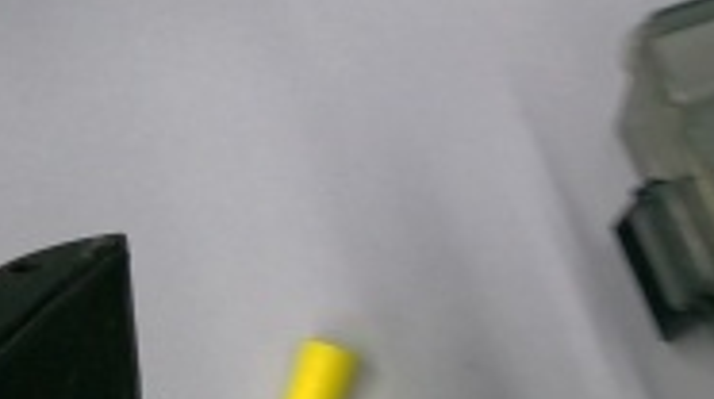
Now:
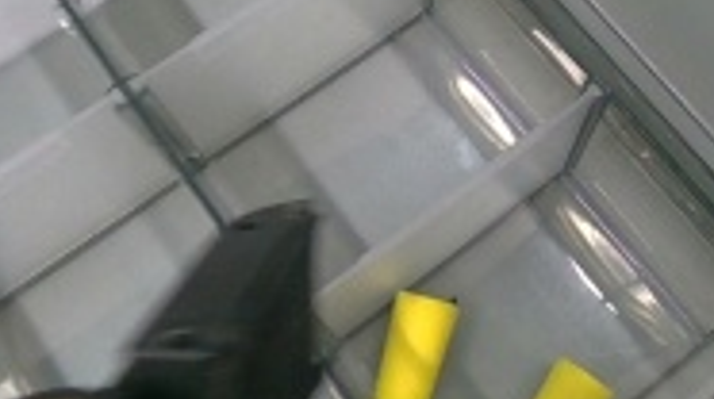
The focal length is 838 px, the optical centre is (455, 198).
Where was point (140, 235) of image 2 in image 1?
out of view
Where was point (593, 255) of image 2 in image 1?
out of view
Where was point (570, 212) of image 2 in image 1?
out of view
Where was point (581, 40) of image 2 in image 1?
out of view
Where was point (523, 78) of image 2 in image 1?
out of view
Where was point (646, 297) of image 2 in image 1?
out of view
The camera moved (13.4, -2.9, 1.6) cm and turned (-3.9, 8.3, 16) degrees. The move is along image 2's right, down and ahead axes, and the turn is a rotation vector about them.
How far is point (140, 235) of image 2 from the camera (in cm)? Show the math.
In image 1: out of view, so can't triangulate
Depth ≈ 17.2 cm
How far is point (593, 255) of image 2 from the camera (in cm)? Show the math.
In image 1: out of view, so can't triangulate
Depth ≈ 17.3 cm
